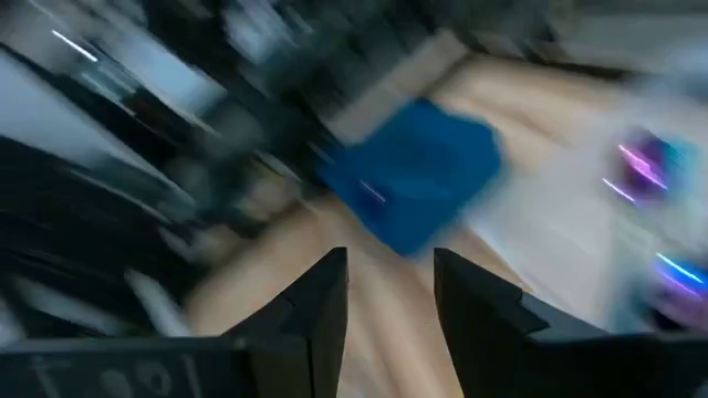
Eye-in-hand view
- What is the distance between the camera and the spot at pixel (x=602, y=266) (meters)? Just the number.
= 0.29
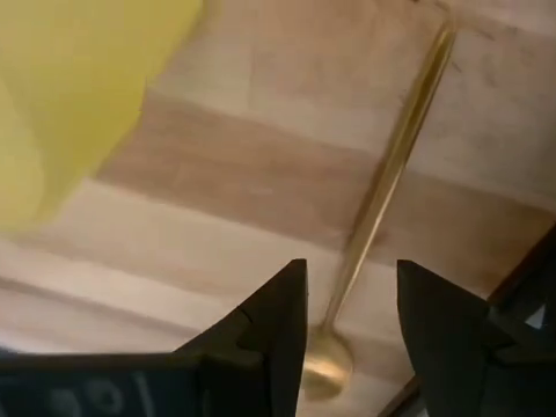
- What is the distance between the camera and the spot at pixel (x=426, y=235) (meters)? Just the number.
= 0.12
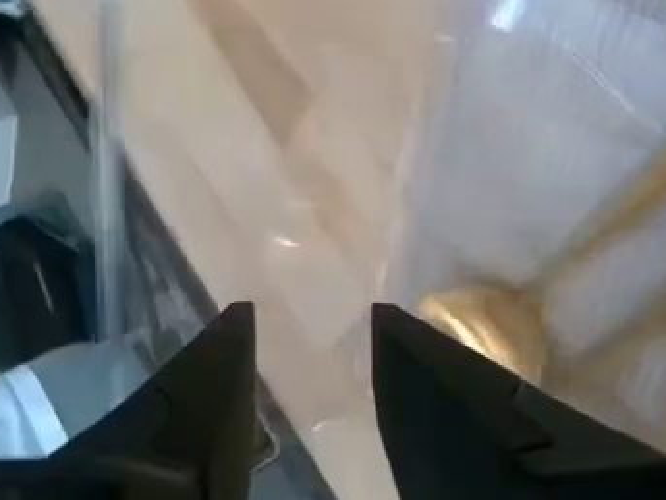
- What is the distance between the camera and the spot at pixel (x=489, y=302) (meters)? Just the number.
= 0.20
